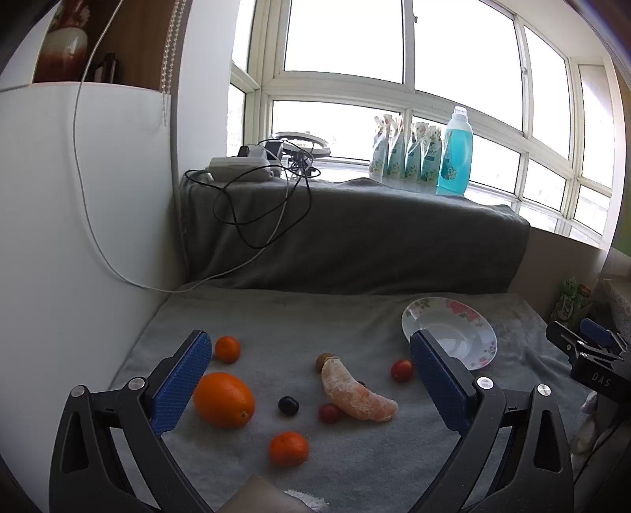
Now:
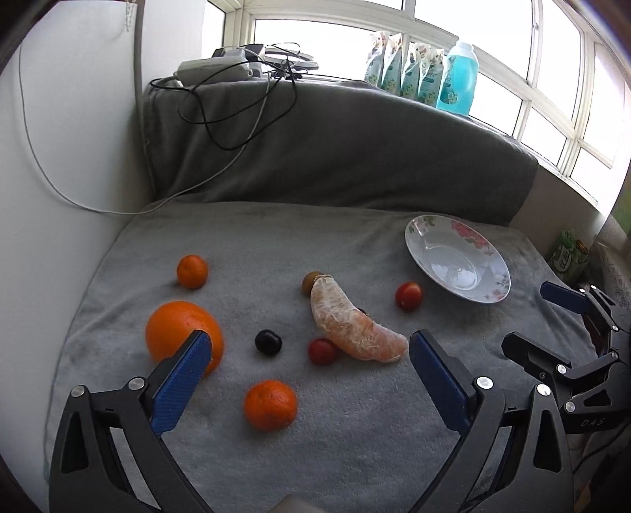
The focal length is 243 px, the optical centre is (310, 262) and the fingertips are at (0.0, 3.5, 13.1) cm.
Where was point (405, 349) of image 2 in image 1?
[395, 411]
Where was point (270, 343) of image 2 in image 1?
[290, 405]
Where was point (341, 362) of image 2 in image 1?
[343, 421]
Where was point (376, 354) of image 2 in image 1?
[371, 415]
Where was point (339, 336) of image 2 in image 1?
[342, 402]
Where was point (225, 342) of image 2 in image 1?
[255, 404]
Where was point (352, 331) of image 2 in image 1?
[352, 398]
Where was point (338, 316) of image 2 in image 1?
[341, 387]
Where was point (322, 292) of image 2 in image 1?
[330, 370]
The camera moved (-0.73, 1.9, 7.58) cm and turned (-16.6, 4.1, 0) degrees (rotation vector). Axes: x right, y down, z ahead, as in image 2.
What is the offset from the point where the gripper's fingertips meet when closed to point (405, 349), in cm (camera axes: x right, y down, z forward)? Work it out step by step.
Same point in image 1: (395, 411)
Lens distortion: too large to triangulate
Depth: about 20.4 cm
Right of the camera: about 8.8 cm
Down from the camera: about 8.1 cm
Offset = (right, down, depth) - fingertips = (8.8, 8.1, 20.4) - (0.0, 3.5, 13.1) = (8.8, 4.6, 7.3) cm
Is that point where the fingertips would close? no
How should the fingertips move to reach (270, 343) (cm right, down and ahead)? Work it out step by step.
Same point in image 1: (290, 405)
Lens distortion: too large to triangulate
Depth: about 19.8 cm
Right of the camera: about -3.5 cm
Down from the camera: about 6.9 cm
Offset = (right, down, depth) - fingertips = (-3.5, 6.9, 19.8) - (0.0, 3.5, 13.1) = (-3.5, 3.4, 6.7) cm
Is that point where the fingertips would close? no
